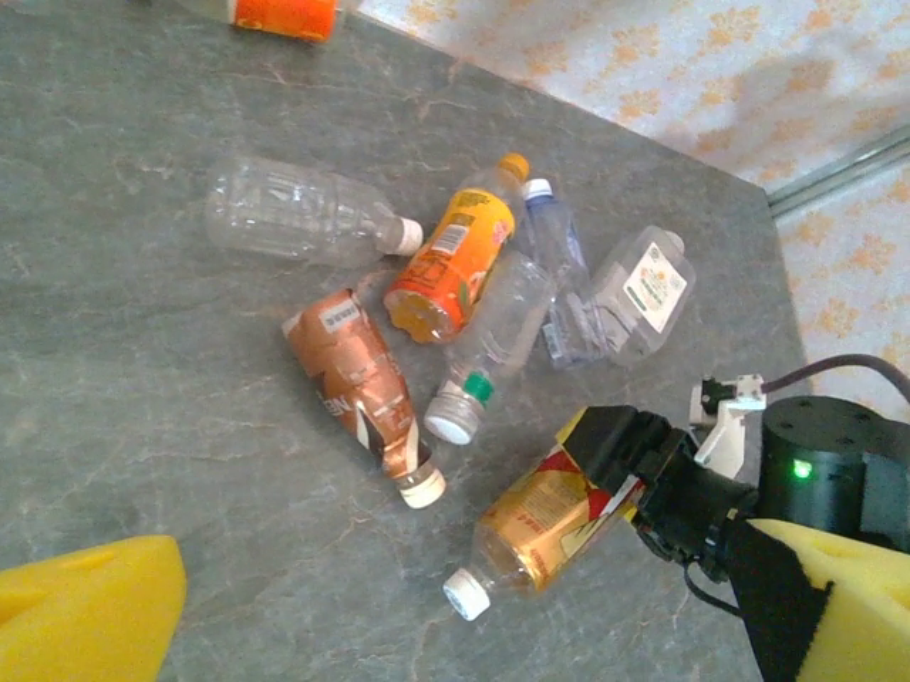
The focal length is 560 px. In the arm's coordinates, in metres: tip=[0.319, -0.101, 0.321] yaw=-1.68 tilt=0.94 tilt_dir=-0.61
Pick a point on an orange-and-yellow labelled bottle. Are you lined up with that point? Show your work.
Orange-and-yellow labelled bottle: pixel (569, 519)
Where the gripper would land if it went straight down: (188, 541)
Error right in the image ≈ 0.227 m
Error up in the image ≈ 0.012 m
Image right, in the arm's axes = (cos(yaw), sin(yaw)) = (cos(-1.68), sin(-1.68)) = (-0.109, -0.994)
Image up, in the arm's axes = (-sin(yaw), cos(yaw)) = (0.994, -0.109)
Move = error right · image right + error up · image up = 0.227 · (-0.109, -0.994) + 0.012 · (0.994, -0.109) = (-0.013, -0.227) m
New position = tip + move = (0.319, -0.101) + (-0.013, -0.227) = (0.306, -0.328) m
Distance to move = √((-0.013)² + (-0.227)²) = 0.227 m
Lined up (within 0.02 m)? 0.227 ≥ 0.02, so no
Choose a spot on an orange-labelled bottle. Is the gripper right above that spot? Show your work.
Orange-labelled bottle: pixel (455, 256)
Where the gripper would land if it went straight down: (188, 541)
Error right in the image ≈ 0.154 m
Error up in the image ≈ 0.206 m
Image right, in the arm's axes = (cos(yaw), sin(yaw)) = (cos(-1.68), sin(-1.68)) = (-0.109, -0.994)
Image up, in the arm's axes = (-sin(yaw), cos(yaw)) = (0.994, -0.109)
Move = error right · image right + error up · image up = 0.154 · (-0.109, -0.994) + 0.206 · (0.994, -0.109) = (0.188, -0.176) m
New position = tip + move = (0.319, -0.101) + (0.188, -0.176) = (0.507, -0.277) m
Distance to move = √(0.188² + (-0.176)²) = 0.258 m
Lined up (within 0.02 m)? 0.258 ≥ 0.02, so no
